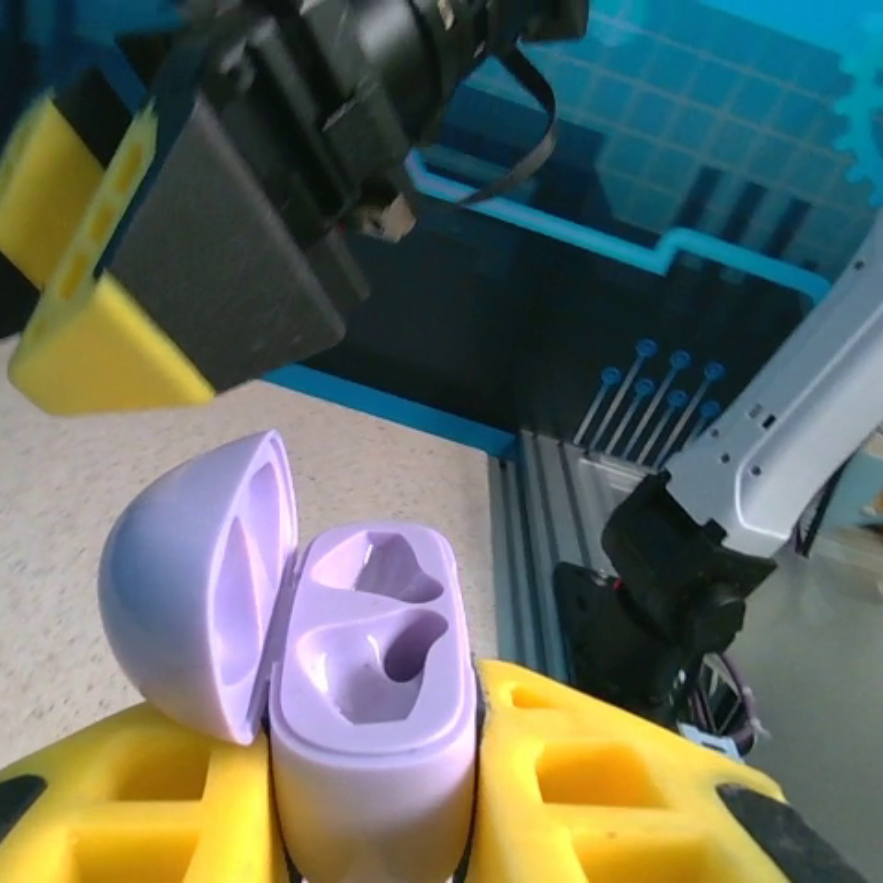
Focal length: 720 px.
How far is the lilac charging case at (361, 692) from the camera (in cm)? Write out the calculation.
Actual span ≈ 4.6 cm
Edges: (167, 475), (470, 814)
Span in the image = sqrt((470 - 167)^2 + (814 - 475)^2) = 455 px
Distance = focal length * actual span / span in the image = 720 * 4.6 / 455 = 7.3 cm
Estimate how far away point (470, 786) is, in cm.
6.7
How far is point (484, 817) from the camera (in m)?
0.062
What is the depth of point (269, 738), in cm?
6.9
